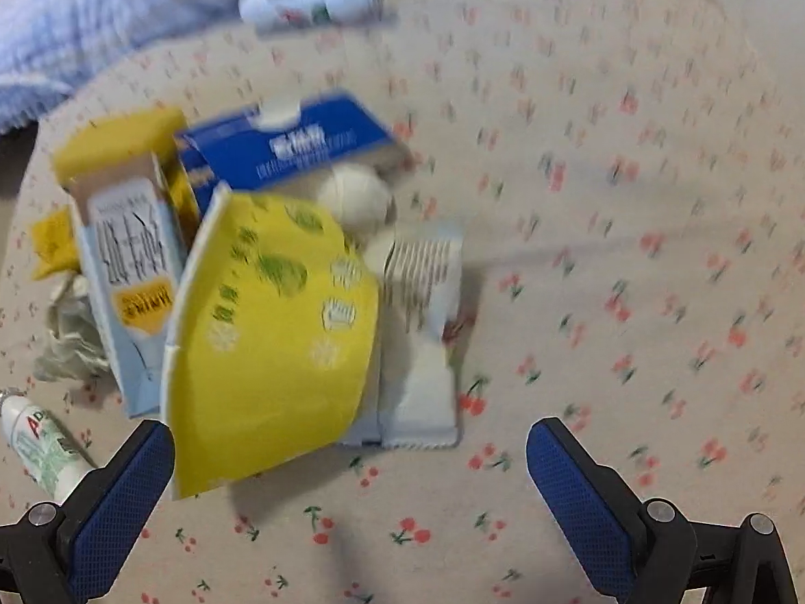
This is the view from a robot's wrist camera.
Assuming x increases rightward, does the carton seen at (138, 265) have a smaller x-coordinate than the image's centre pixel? yes
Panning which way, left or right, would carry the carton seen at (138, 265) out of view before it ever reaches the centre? right
